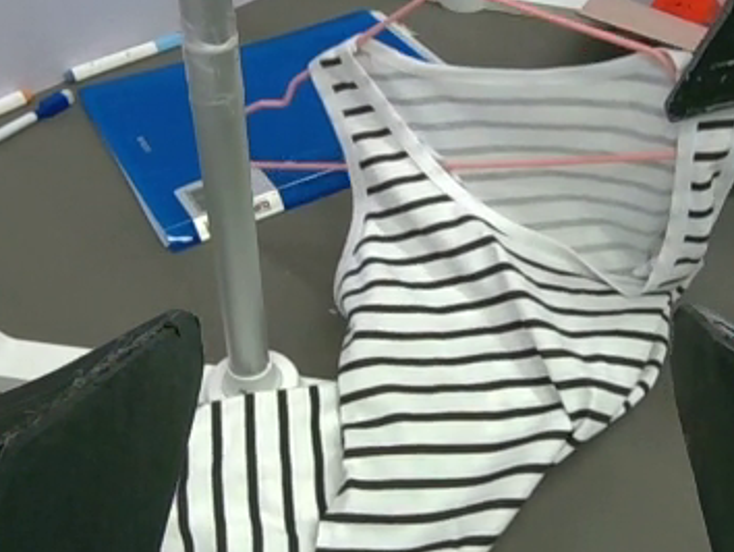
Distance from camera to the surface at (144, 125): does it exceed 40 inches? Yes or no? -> No.
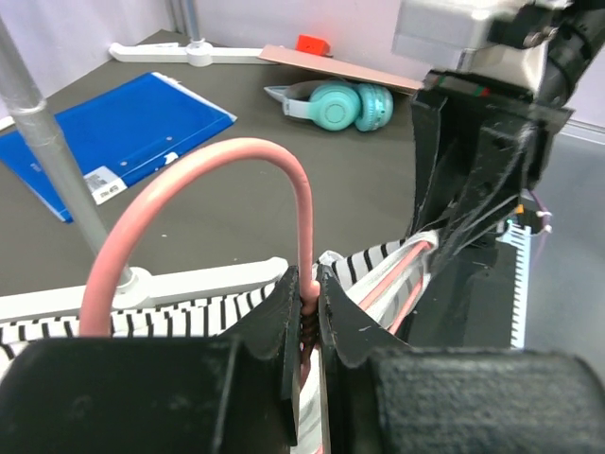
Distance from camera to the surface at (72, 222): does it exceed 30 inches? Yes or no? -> No.
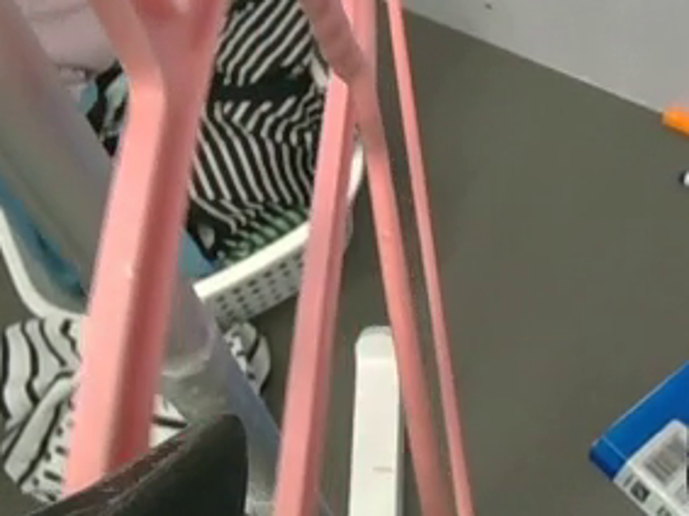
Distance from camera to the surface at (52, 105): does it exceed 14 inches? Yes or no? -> No.
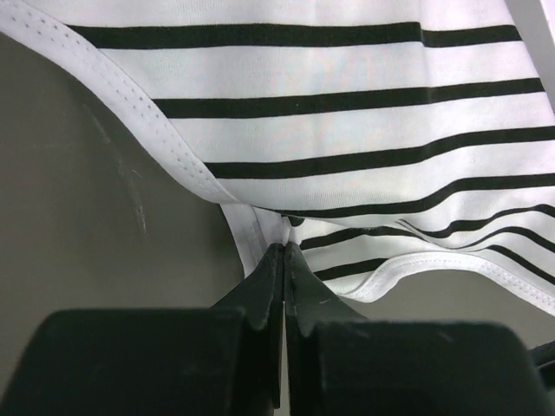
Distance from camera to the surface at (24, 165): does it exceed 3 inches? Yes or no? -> Yes.
